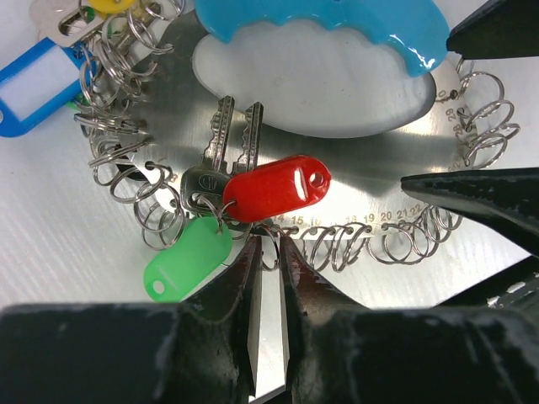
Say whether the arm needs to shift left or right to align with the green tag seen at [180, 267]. left
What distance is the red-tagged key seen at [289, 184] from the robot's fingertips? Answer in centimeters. 2.9 centimeters
